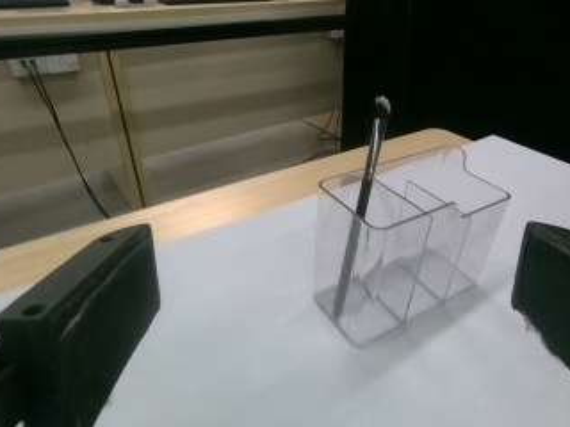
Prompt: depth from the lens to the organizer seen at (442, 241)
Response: 24cm.

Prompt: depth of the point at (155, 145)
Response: 146cm.

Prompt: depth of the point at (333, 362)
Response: 25cm.

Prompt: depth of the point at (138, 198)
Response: 153cm.

